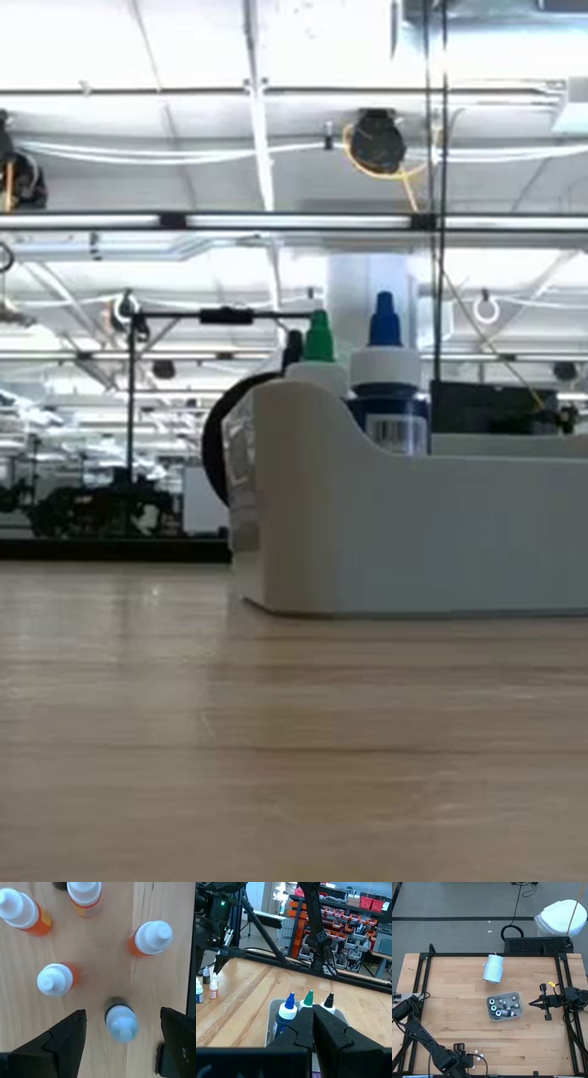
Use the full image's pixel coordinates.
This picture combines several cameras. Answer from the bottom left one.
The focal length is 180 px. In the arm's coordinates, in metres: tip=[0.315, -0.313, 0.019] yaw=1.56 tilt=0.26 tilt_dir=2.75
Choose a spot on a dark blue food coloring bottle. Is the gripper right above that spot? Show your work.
Dark blue food coloring bottle: at (121, 1022)
Where the gripper would land: (122, 1013)
Offset right in the image ≈ -0.004 m
Offset up in the image ≈ 0.000 m
Image right, in the arm's axes = (cos(yaw), sin(yaw)) = (cos(1.56), sin(1.56)) = (0.011, 1.000)
Image up, in the arm's axes = (-sin(yaw), cos(yaw)) = (-1.000, 0.011)
Move = offset right · image right + offset up · image up = -0.004 · (0.011, 1.000) + 0.000 · (-1.000, 0.011) = (0.000, -0.004) m
Goal = tip + move = (0.315, -0.313) + (0.000, -0.004) = (0.315, -0.317) m
Distance to move = √(0.000² + (-0.004)²) = 0.004 m
Lined up (within 0.02 m)? 0.004 < 0.02, so yes
